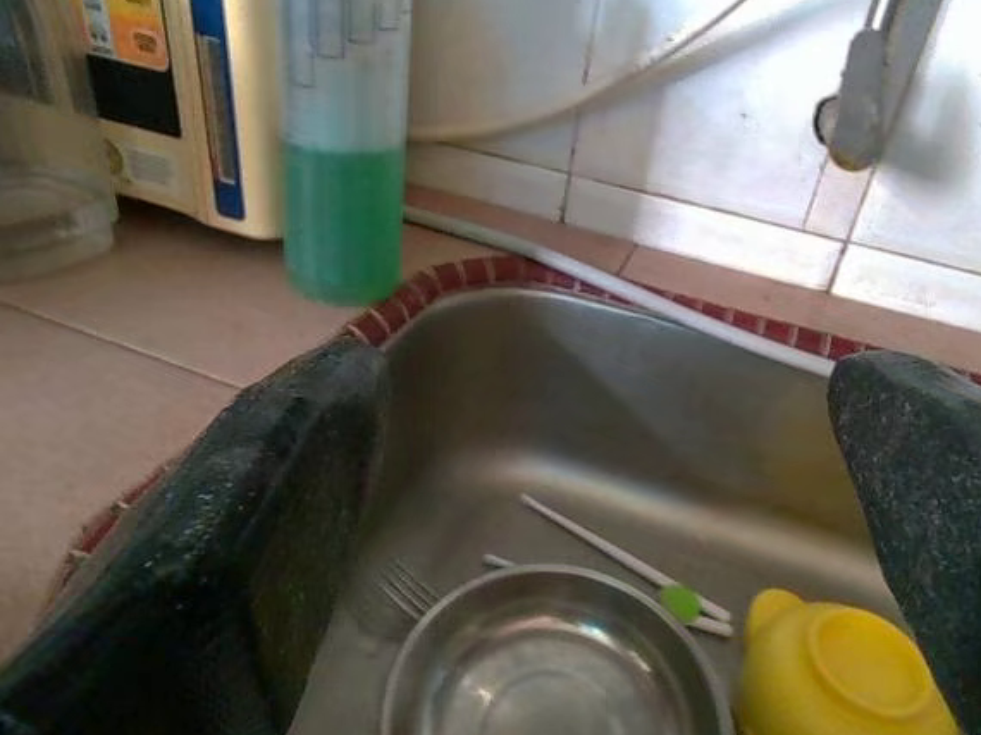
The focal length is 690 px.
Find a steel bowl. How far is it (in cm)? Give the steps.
Location: (542, 660)
Opposite edges: (398, 654), (699, 654)
Apparent span = 699 − 398 = 301 px
Actual span ≈ 15.4 cm
Depth = focal length × actual span ÷ apparent span = 690 × 15.4 ÷ 301 = 35.3 cm
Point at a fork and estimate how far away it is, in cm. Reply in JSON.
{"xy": [403, 584], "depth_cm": 39.7}
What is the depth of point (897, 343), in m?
0.414
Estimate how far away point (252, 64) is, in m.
0.318
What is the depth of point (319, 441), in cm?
7.3
